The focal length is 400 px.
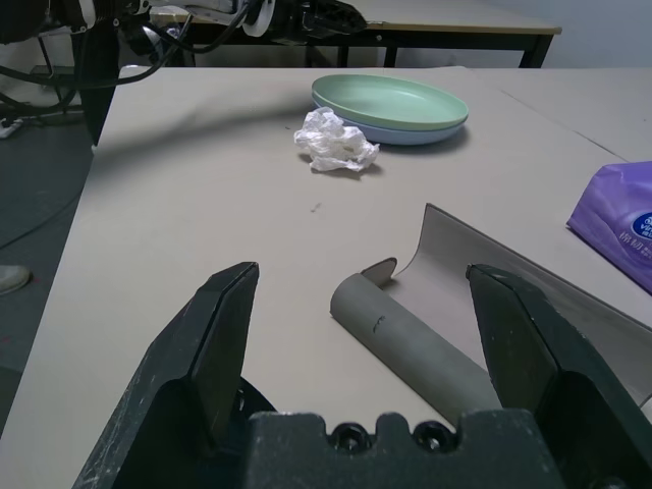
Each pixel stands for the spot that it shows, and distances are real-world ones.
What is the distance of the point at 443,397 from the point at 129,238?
0.745 feet

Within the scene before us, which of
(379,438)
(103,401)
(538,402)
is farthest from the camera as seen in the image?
(103,401)

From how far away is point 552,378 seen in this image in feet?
0.25

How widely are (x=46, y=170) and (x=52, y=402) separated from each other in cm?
219.2

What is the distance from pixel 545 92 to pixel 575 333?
29.47 inches

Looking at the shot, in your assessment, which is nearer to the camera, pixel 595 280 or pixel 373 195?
pixel 595 280

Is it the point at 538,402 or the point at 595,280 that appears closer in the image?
the point at 538,402

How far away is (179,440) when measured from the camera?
0.08m

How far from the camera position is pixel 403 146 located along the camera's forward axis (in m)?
0.45

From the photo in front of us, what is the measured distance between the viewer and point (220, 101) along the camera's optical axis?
50.5cm

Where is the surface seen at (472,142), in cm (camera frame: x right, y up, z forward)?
(18.1, 12.2, 48.1)

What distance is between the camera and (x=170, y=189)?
33.6 centimetres

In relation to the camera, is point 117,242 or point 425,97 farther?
point 425,97

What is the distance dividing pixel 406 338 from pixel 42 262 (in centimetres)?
162.8

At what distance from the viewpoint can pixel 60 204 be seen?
1736 mm

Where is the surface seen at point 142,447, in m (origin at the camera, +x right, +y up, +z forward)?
(-0.029, -0.033, 0.065)

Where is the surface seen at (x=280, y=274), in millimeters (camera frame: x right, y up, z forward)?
(-27, -20, 269)

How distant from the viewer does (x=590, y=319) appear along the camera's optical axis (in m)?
0.21

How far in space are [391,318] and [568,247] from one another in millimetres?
200

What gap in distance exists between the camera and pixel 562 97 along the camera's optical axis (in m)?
0.67

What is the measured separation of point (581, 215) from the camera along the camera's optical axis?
33.0 centimetres

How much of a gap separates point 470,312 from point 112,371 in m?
0.21

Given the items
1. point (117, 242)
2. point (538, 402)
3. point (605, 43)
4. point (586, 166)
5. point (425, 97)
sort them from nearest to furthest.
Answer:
point (538, 402) → point (117, 242) → point (586, 166) → point (425, 97) → point (605, 43)
